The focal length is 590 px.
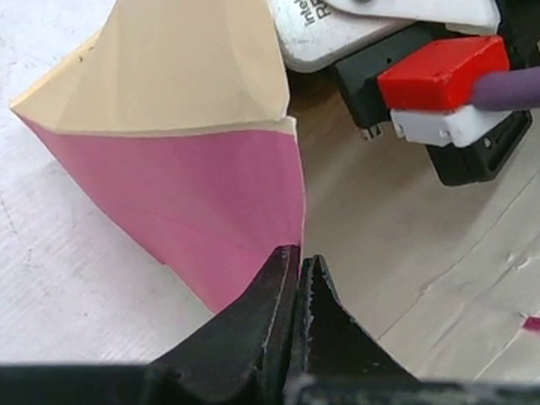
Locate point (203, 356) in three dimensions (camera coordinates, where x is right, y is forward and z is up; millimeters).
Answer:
(-9, 83, -21)

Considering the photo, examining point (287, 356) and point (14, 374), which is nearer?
point (14, 374)

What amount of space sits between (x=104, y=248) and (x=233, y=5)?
27.8 centimetres

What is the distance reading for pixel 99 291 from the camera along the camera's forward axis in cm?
36.5

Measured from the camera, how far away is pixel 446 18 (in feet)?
0.375

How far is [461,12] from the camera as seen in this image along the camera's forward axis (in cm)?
11.4

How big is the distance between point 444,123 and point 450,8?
26mm

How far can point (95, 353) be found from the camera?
35.1 centimetres

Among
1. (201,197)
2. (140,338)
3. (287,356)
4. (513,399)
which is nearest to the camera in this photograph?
(513,399)

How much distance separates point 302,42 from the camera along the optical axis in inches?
4.60

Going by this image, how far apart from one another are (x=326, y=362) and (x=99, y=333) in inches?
11.86

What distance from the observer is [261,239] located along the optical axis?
15.4 centimetres

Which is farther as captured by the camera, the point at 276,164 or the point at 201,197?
the point at 201,197

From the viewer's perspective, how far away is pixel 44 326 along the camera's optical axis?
0.354 metres

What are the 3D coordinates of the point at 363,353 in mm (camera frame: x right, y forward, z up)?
(13, 83, -21)

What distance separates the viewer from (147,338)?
0.358m

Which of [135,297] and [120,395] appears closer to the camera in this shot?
[120,395]

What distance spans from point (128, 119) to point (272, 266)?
64 millimetres

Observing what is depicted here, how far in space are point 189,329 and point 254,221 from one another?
22.7 centimetres

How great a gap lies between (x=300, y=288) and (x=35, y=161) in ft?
1.061

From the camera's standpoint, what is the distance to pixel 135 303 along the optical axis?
365mm

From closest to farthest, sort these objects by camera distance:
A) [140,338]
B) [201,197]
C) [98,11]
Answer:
[201,197] < [140,338] < [98,11]

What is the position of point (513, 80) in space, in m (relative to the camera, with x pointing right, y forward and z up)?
(0.044, 0.103, 0.022)
